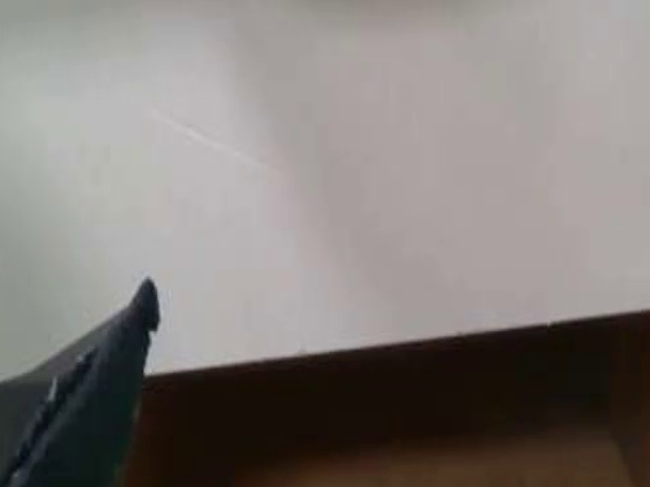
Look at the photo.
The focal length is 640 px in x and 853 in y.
Question: Need depth of the surface at (x=347, y=404) from the camera. (Unit: millimetres)
Answer: Around 546 millimetres.

Question: How far from the camera would you say the surface at (x=199, y=3) is (millimetres)?
Answer: Around 208 millimetres.

Question: How far is the surface at (x=12, y=148) from where the picture was taken (millimetres)?
Answer: Around 226 millimetres.

Question: how far away is the surface at (x=495, y=457) from the camera in this shot
(Unit: millimetres)
Answer: Around 475 millimetres.

Question: Find the depth of the surface at (x=20, y=39). (Unit: millimetres)
Answer: Around 213 millimetres.

Question: Is the distance from the camera to the surface at (x=300, y=160) smaller than the distance from the camera to the surface at (x=378, y=472)?
Answer: Yes.

Question: How far is it from the surface at (x=347, y=404) over to the surface at (x=495, y=457) (millimetres)?
Answer: Around 133 millimetres.

